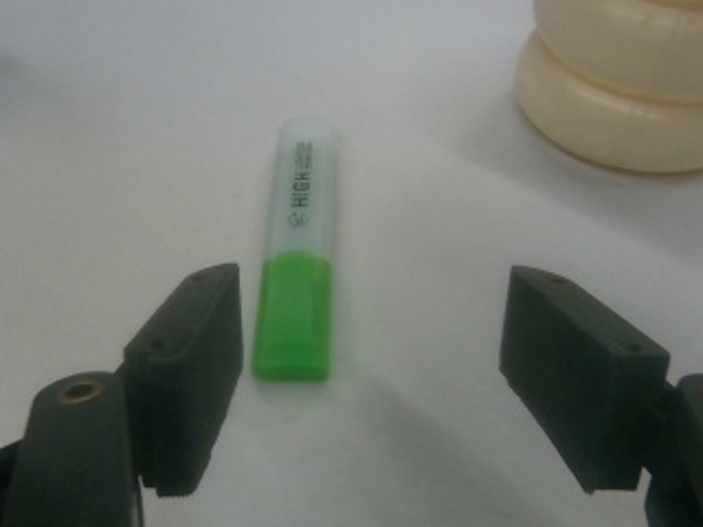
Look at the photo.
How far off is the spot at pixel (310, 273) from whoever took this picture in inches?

6.4 inches.

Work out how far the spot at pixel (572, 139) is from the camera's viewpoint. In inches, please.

7.9 inches.

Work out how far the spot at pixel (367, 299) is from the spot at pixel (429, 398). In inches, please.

1.6 inches.

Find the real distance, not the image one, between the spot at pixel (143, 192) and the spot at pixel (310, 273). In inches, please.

3.8 inches.

